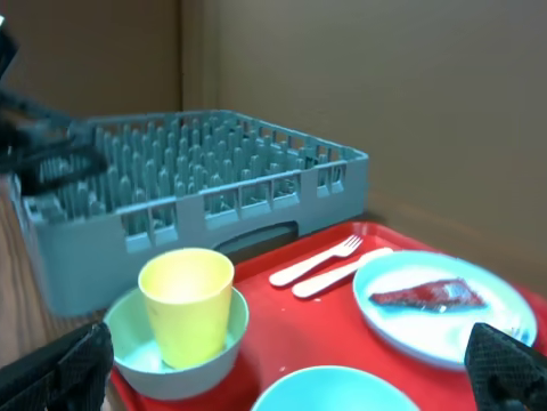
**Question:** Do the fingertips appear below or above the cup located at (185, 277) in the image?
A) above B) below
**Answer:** B

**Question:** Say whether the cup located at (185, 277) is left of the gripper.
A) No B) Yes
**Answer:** B

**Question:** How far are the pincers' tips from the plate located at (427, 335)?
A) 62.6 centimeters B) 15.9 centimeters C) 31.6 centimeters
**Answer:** C

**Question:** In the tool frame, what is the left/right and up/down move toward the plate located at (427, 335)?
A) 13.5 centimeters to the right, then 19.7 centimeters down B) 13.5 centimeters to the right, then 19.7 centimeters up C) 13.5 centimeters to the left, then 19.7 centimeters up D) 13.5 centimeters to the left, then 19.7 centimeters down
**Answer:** A

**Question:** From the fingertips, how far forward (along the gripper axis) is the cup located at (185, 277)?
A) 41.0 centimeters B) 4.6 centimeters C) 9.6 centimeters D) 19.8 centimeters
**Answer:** D

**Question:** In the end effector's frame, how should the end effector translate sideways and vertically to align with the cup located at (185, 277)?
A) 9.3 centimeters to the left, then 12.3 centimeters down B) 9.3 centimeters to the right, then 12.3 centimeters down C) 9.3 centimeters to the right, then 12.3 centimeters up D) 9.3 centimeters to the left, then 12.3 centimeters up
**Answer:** A

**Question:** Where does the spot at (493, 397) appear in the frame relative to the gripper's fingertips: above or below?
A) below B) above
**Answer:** A

